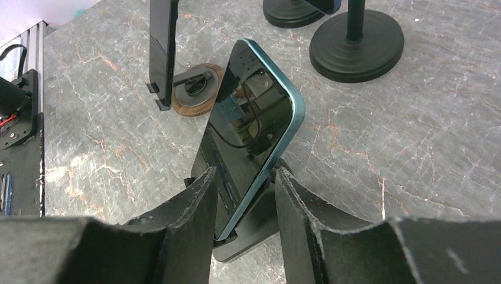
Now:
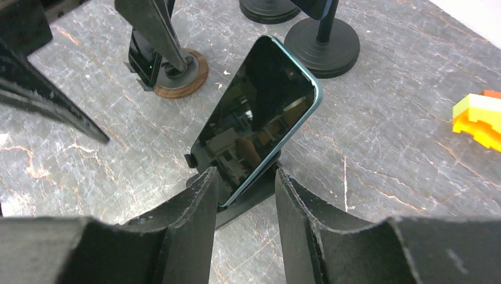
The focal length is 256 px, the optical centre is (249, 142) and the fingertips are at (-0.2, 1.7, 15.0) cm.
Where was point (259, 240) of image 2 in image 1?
[273, 278]
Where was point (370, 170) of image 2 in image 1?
[418, 197]
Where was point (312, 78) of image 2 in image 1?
[286, 88]
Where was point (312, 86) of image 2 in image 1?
[288, 94]
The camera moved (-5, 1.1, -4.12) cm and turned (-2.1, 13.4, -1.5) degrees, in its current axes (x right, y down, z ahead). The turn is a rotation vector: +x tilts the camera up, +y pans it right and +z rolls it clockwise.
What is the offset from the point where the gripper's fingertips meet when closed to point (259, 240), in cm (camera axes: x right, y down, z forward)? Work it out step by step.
In image 1: (273, 278)
Lens distortion: small
Corrected for the turn = (273, 278) rotated by (2.1, -13.4, 1.5) degrees = (210, 267)
Parallax in x = 210 - 259 = -49 px
Pixels from centre = 210 - 249 = -39 px
Depth = (focal length × move right - pixels from centre × move ahead) / parallax = (256 × (-5) - (-39) × (-4.12)) / (-49) = (-1280 - 160.68) / (-49) = -1440.68 / (-49) = 29.4 cm
Right of the camera = (x - centre x) × depth / focal length = (259 - 249) × 29.4 / 256 = 1.1 cm
Down from the camera = (y - centre y) × depth / focal length = (240 - 142) × 29.4 / 256 = 11.3 cm
Offset = (right, down, depth) - fingertips = (1.1, 11.3, 29.4) - (-0.2, 1.7, 15.0) = (1.3, 9.6, 14.4) cm
If I closed now, would that point be between the fingertips? no
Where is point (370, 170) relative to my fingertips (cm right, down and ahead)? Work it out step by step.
In image 1: (418, 197)
Lens distortion: small
Corrected for the turn = (418, 197) rotated by (2.1, -13.4, 1.5) degrees = (340, 185)
Parallax in x = 340 - 370 = -30 px
Pixels from centre = 340 - 249 = 91 px
Depth = (focal length × move right - pixels from centre × move ahead) / parallax = (256 × (-5) - 91 × (-4.12)) / (-30) = (-1280 - (-374.92)) / (-30) = -905.08 / (-30) = 30.2 cm
Right of the camera = (x - centre x) × depth / focal length = (370 - 249) × 30.2 / 256 = 14.3 cm
Down from the camera = (y - centre y) × depth / focal length = (170 - 142) × 30.2 / 256 = 3.3 cm
Offset = (right, down, depth) - fingertips = (14.3, 3.3, 30.2) - (-0.2, 1.7, 15.0) = (14.5, 1.6, 15.2) cm
If I closed now, would that point be between the fingertips? no
